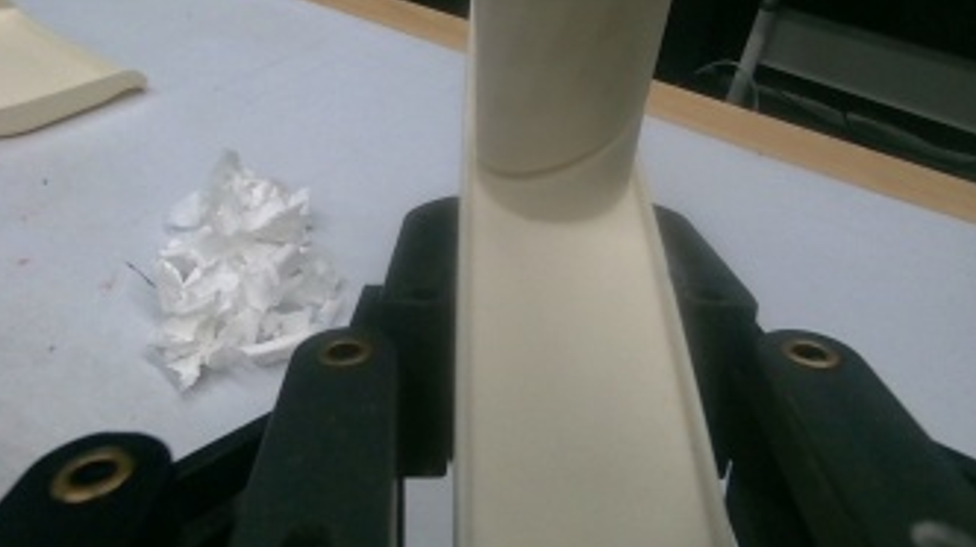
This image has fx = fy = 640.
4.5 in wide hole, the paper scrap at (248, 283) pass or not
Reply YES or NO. YES
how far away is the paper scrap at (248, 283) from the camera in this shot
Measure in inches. about 11.1 in
